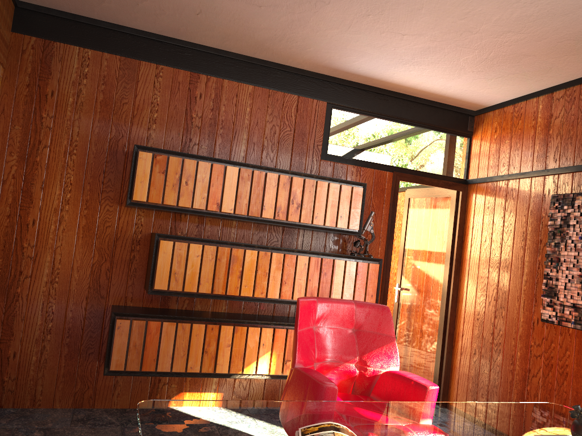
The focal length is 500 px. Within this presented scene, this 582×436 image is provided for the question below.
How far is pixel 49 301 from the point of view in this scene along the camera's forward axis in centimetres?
327

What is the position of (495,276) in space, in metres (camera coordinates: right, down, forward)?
(1.60, 0.46, 3.93)

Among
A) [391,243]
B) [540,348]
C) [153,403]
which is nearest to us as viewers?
[153,403]

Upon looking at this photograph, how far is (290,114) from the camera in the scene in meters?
3.84

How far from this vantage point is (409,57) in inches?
134

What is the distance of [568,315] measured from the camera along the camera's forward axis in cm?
320

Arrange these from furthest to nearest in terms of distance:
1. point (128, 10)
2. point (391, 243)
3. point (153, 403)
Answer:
1. point (391, 243)
2. point (128, 10)
3. point (153, 403)

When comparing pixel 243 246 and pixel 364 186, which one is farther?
pixel 364 186

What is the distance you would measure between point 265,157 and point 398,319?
7.15 ft

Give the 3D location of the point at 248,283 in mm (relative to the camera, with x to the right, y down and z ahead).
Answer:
(-285, 437, 3388)

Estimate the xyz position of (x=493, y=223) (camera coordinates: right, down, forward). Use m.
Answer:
(1.62, 0.04, 4.04)

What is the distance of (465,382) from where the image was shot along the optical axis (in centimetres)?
410

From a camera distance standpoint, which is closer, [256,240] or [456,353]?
[256,240]

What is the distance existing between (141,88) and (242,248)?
131 centimetres

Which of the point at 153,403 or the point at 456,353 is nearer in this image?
the point at 153,403

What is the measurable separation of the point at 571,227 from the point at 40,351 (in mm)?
3526

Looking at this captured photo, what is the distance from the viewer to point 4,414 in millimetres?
3082

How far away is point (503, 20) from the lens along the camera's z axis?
2750 mm

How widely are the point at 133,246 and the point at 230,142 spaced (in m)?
1.00

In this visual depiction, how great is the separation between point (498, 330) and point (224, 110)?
2640 mm

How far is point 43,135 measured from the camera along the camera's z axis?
327cm

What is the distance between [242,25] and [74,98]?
1216mm

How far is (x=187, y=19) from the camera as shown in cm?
320
